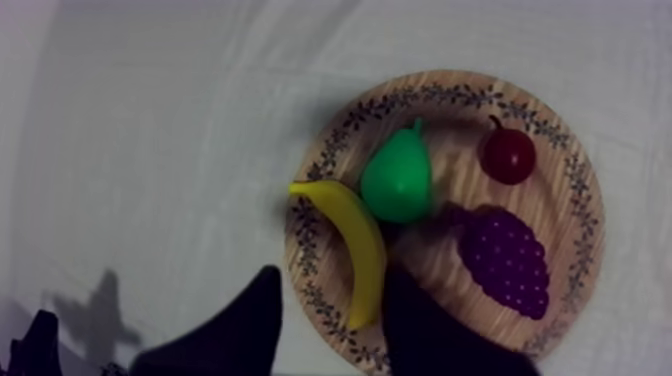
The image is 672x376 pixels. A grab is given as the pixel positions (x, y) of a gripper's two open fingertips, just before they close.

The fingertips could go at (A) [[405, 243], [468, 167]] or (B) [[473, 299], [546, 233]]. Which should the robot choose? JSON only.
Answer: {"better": "B", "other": "slips"}

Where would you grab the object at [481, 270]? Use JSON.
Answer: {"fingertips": [[466, 290], [542, 232]]}

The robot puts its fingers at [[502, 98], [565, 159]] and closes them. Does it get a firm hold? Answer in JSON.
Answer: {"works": false, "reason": "misses"}

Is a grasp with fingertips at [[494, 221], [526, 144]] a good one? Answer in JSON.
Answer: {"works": false, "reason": "blocked"}

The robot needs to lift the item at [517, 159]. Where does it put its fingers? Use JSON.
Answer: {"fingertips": [[484, 126], [527, 191]]}

